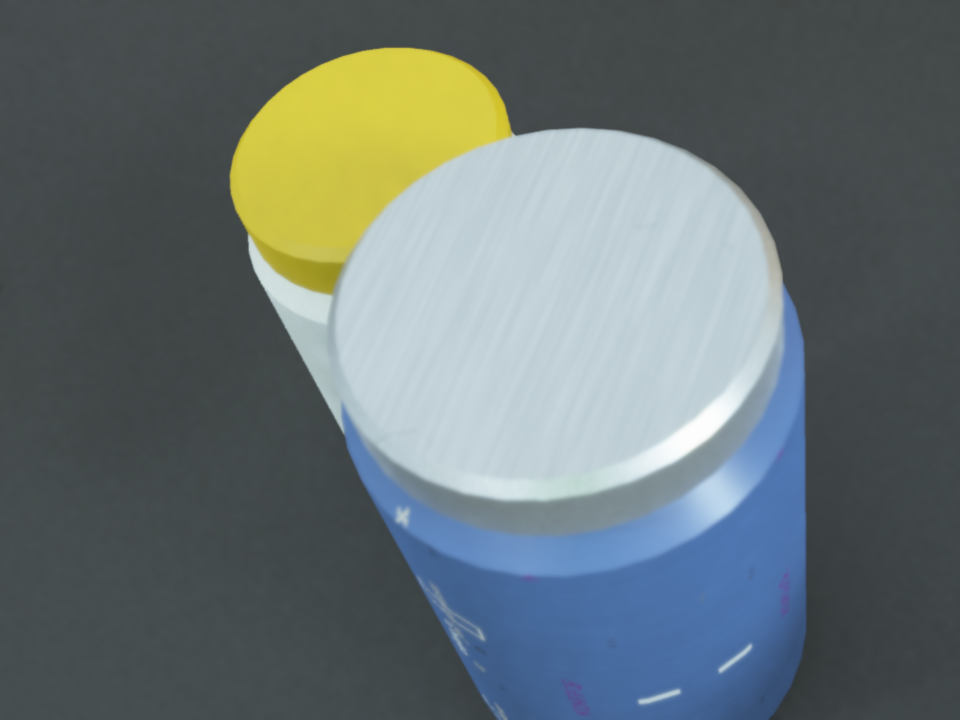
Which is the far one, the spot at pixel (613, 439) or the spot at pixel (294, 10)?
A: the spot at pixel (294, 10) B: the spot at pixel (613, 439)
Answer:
A
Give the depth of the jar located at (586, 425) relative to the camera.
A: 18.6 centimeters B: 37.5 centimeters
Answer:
A
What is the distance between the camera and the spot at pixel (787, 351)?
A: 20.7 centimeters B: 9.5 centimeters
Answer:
A
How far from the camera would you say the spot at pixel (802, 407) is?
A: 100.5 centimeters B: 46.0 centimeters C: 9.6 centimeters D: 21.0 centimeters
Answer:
D
